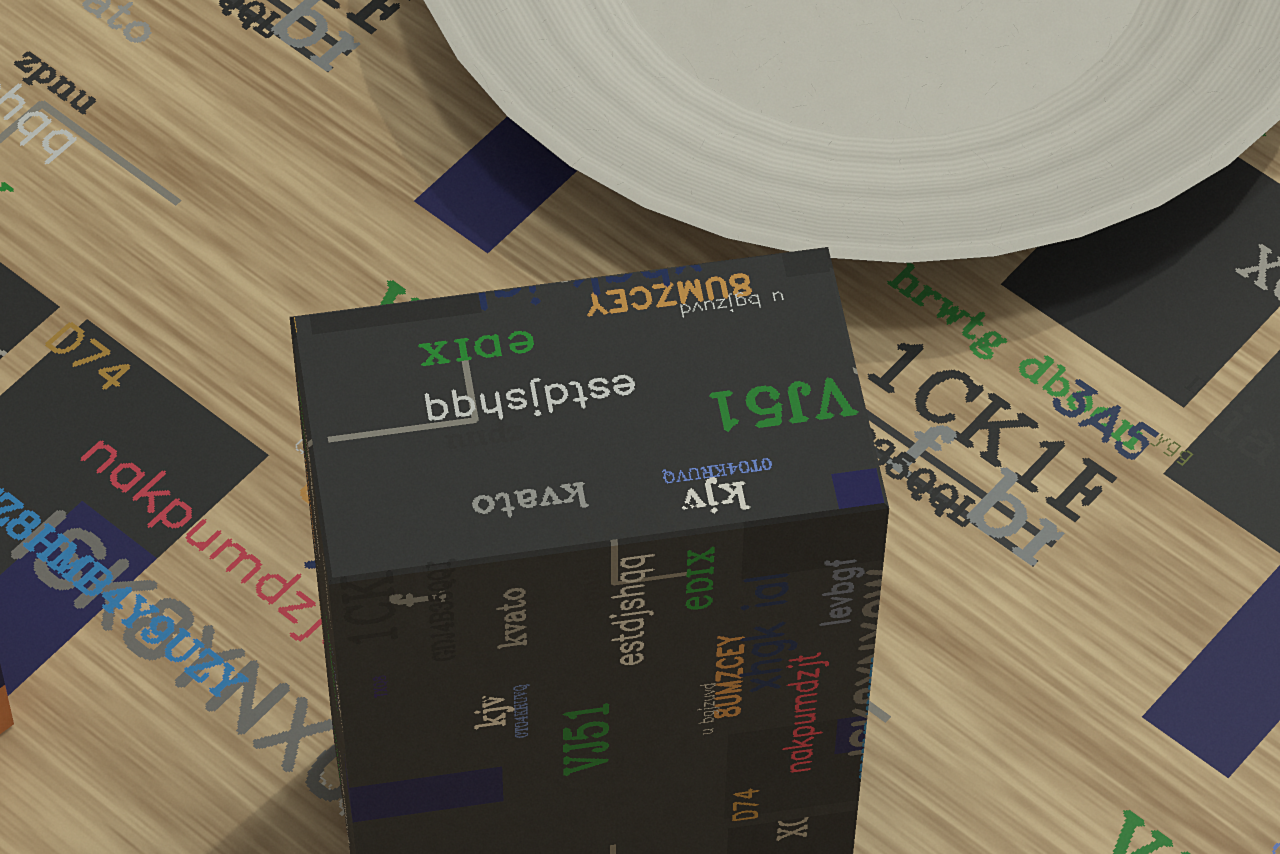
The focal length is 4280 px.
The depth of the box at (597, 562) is 76.5cm.
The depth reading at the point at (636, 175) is 97.9cm.
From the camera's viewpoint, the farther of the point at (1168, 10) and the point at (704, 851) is the point at (1168, 10).
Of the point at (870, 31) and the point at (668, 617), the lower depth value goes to the point at (668, 617).
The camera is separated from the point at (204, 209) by 99.9cm.
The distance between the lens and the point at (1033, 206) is 97.9cm.
